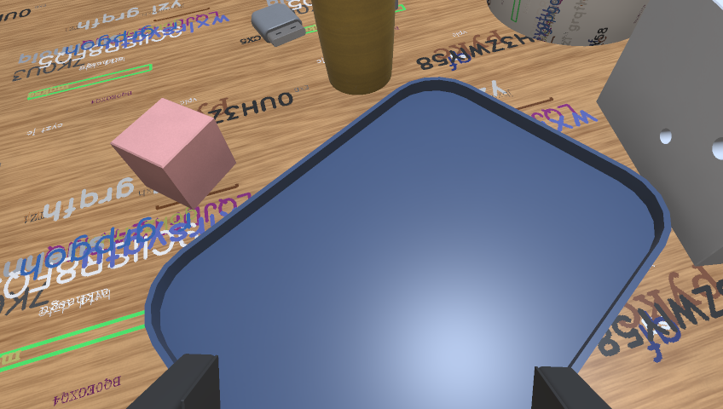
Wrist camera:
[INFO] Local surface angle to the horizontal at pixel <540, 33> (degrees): 87
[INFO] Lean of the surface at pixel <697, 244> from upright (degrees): 0
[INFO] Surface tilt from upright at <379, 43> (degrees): 3
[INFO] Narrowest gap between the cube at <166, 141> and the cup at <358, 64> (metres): 0.08
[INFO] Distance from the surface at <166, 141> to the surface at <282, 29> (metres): 0.15
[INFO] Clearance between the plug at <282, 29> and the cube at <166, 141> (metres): 0.10
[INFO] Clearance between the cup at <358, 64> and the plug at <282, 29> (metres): 0.04
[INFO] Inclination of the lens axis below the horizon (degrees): 55
